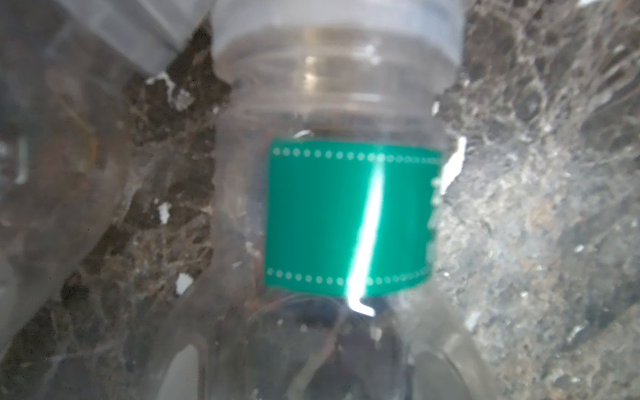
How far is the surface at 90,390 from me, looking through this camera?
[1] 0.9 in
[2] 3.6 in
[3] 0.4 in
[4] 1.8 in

[2] 3.6 in

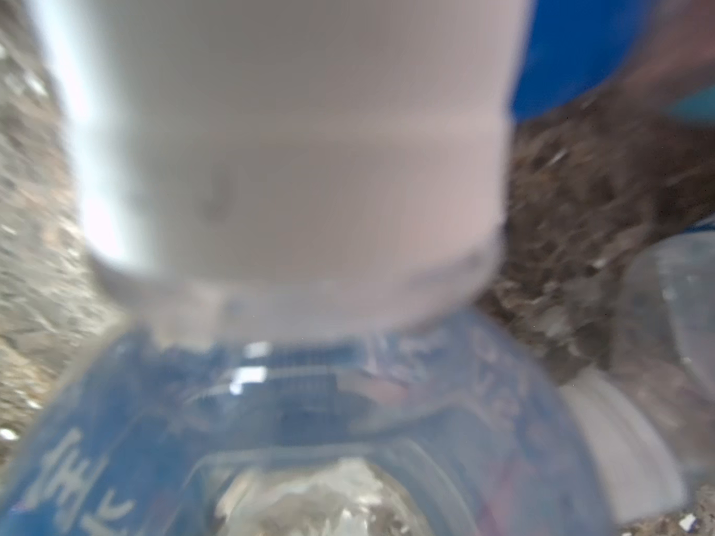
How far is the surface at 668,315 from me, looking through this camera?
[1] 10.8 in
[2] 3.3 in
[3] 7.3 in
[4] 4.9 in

[4] 4.9 in

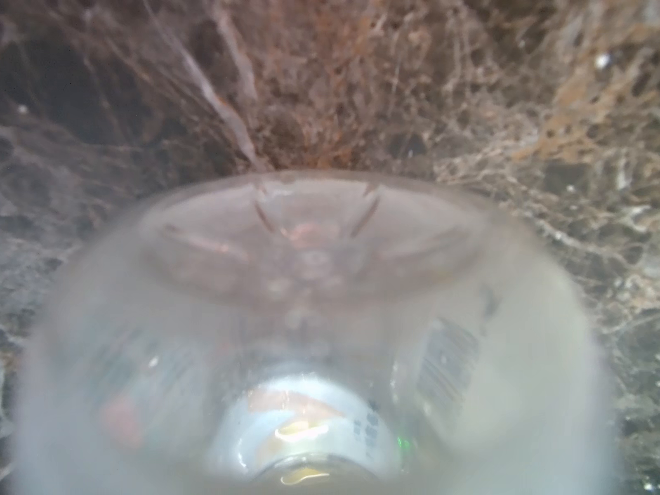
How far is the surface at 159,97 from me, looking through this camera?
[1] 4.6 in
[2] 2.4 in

[2] 2.4 in

